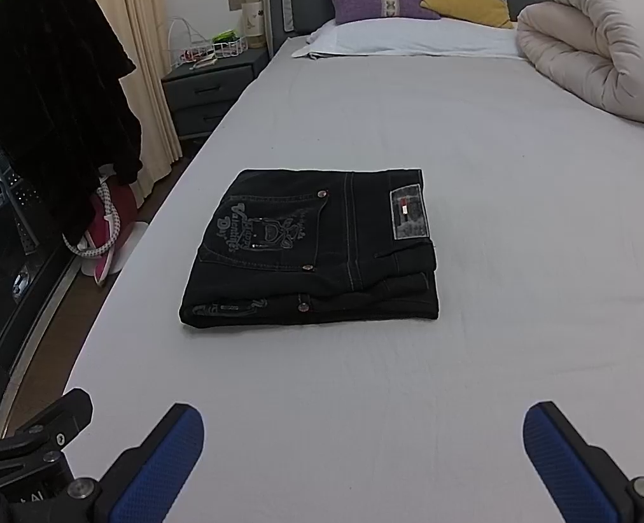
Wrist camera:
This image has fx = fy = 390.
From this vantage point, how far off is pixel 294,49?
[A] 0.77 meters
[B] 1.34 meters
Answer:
[B]
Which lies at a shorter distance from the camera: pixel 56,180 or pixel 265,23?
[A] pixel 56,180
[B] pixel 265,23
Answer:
[A]
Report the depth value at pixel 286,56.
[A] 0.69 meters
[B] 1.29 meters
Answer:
[B]
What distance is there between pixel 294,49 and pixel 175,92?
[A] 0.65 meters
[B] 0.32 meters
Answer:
[A]
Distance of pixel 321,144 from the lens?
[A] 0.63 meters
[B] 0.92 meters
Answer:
[A]
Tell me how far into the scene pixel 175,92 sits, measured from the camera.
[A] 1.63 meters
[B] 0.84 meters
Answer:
[A]
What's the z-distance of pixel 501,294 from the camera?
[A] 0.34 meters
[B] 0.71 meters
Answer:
[A]
